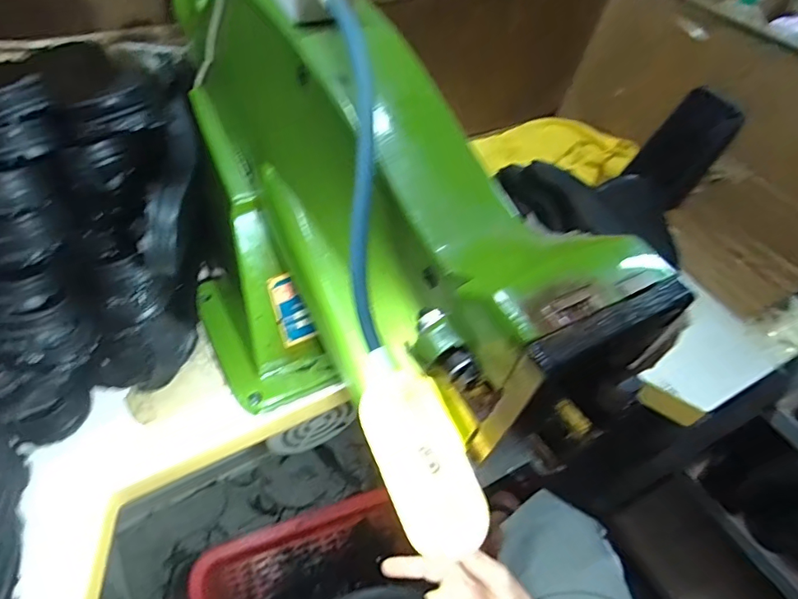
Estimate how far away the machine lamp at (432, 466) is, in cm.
21.6
